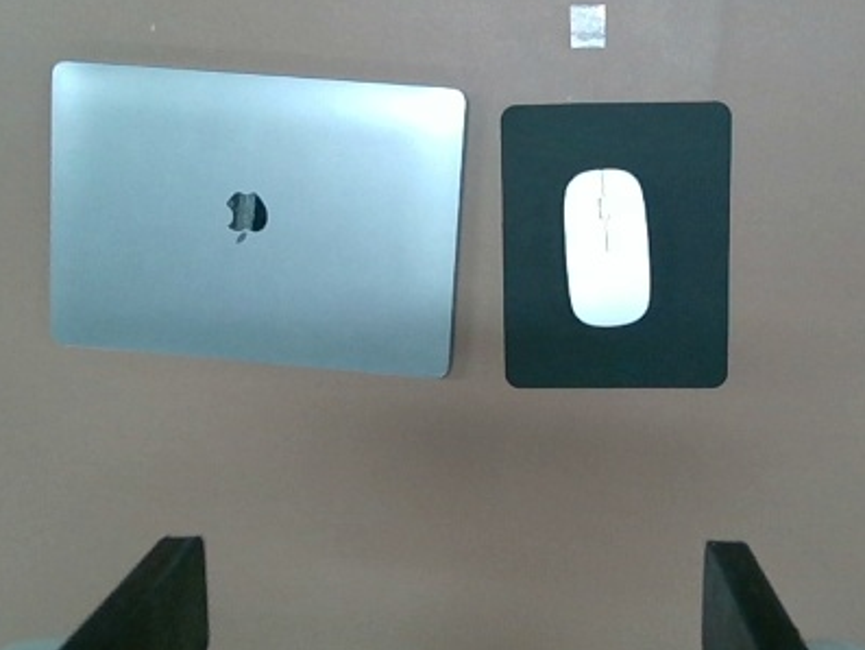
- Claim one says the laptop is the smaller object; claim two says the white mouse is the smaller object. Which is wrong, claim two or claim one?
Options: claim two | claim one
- claim one
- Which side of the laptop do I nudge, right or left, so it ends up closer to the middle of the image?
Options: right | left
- left
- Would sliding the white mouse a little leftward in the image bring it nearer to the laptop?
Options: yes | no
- yes
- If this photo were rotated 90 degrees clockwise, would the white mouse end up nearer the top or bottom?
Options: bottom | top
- bottom
